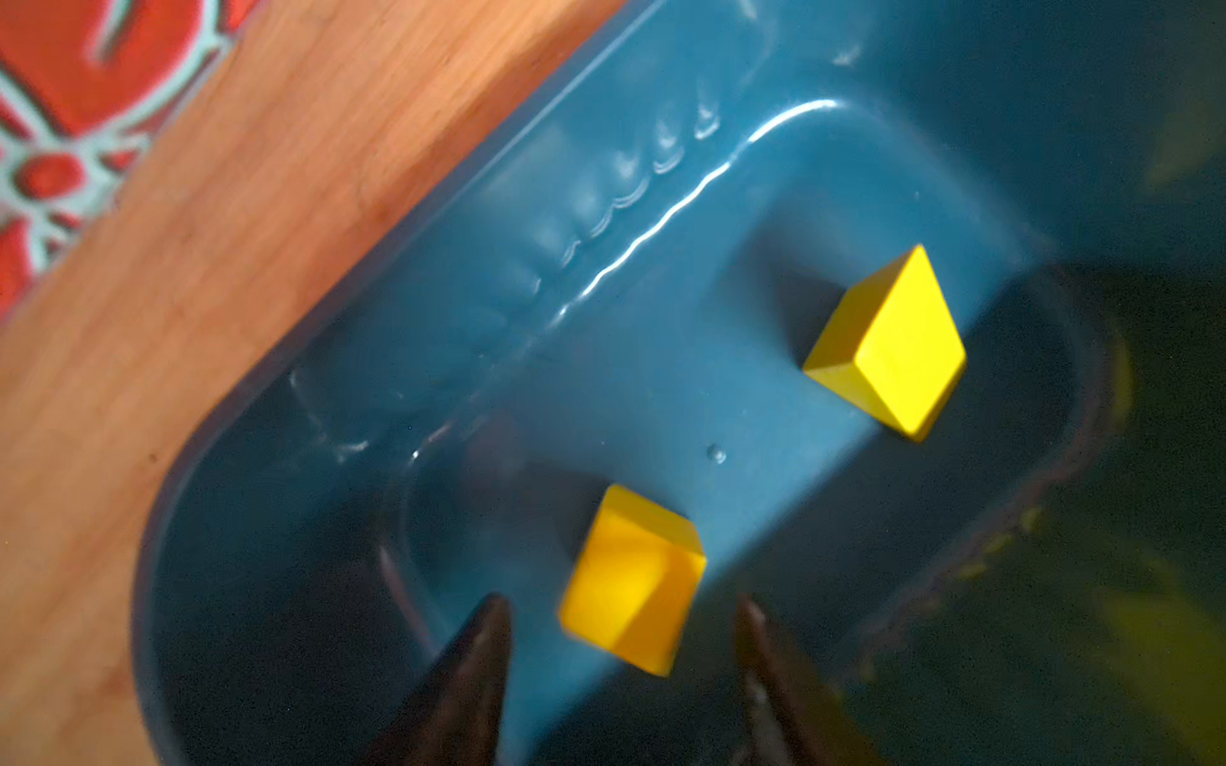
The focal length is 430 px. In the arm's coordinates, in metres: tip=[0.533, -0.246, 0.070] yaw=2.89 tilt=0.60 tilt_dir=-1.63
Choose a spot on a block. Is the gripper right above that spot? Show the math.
Block: at (632, 588)
Where the gripper would land: (626, 590)
Gap right in the picture ≈ 0.001 m
Gap up in the picture ≈ 0.000 m
Picture right, in the arm's axes = (cos(yaw), sin(yaw)) = (cos(2.89), sin(2.89)) = (-0.969, 0.249)
Picture up, in the arm's axes = (-sin(yaw), cos(yaw)) = (-0.249, -0.969)
Move = gap right × picture right + gap up × picture up = 0.001 × (-0.969, 0.249) + 0.000 × (-0.249, -0.969) = (-0.001, 0.000) m
Goal = tip + move = (0.533, -0.246) + (-0.001, 0.000) = (0.532, -0.246) m
Distance to move = √((-0.001)² + 0.000²) = 0.001 m
Lined up (within 0.02 m)? 0.001 < 0.02, so yes
